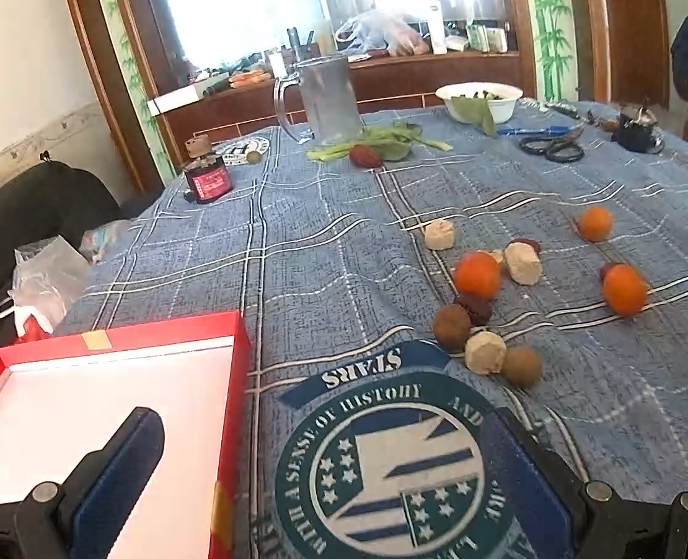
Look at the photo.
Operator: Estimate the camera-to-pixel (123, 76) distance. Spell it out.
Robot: One hundred nineteen centimetres.
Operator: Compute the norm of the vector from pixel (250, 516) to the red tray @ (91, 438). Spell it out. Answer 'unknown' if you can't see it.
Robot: Twelve centimetres.
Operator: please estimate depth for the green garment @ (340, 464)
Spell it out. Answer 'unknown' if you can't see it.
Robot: unknown
